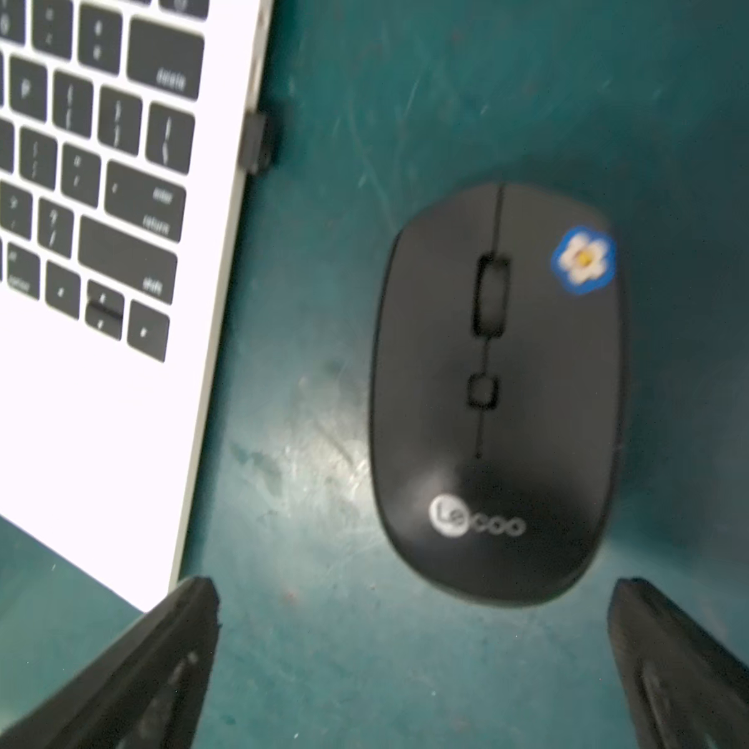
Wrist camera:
**Question:** How close are the fingertips to the silver laptop, distance-wise? Spell it out.
**Answer:** one hundred eighty-five millimetres

**Question:** Figure out the distance from the fingertips to the black computer mouse. Spell it out.
**Answer:** fifty-five millimetres

